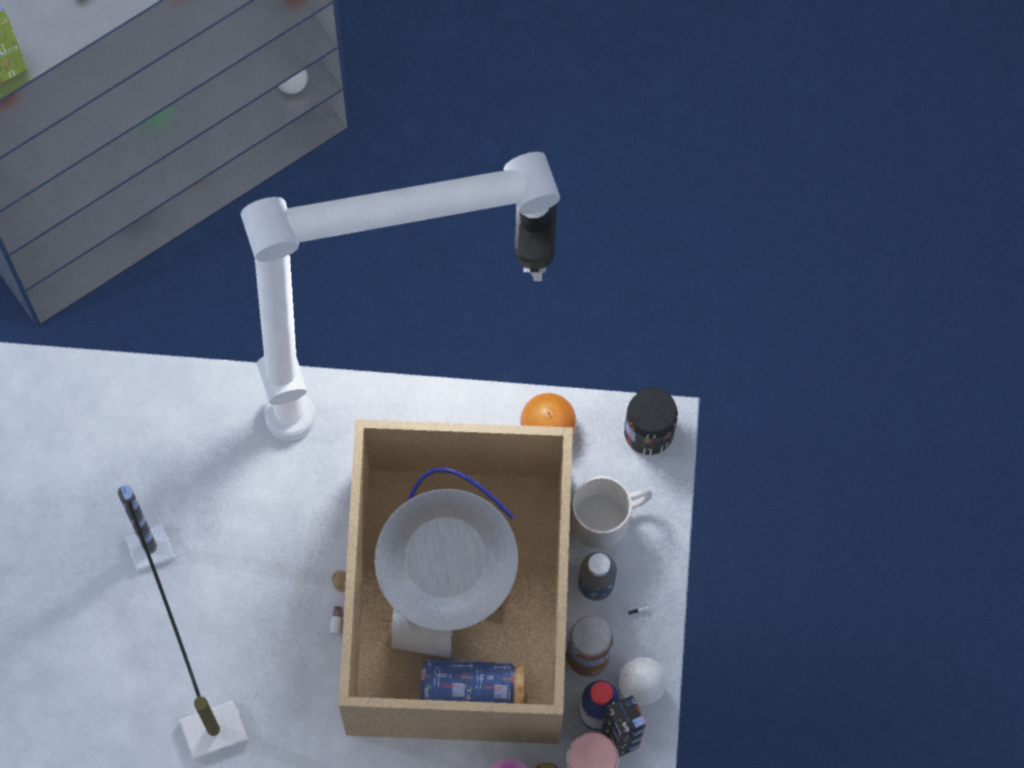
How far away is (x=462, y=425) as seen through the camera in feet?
12.951

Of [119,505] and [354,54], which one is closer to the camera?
[119,505]

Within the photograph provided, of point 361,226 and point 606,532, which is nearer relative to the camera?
point 361,226

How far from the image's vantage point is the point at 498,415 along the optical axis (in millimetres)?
4182

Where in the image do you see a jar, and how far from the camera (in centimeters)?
(650, 421), 406.5 centimeters

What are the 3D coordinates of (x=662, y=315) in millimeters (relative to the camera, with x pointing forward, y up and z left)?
(5067, 121, -266)

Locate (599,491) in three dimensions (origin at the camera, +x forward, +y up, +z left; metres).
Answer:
(4.127, -0.155, -0.126)

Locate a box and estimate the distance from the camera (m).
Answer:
(624,725), 3.853 m

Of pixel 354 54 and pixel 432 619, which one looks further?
pixel 354 54

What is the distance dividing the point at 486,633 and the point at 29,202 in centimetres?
119.5

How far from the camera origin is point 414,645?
401.8cm

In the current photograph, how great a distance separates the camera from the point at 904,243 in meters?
5.112

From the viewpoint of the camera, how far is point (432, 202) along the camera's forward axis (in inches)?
138.61

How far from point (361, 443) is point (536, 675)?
429 mm

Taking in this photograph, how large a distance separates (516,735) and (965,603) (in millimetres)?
1212

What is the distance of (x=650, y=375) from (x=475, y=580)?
1.137 metres

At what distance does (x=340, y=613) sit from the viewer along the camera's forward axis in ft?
13.388

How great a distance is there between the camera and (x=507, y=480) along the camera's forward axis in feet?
13.615

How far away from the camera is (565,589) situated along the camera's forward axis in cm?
388.0
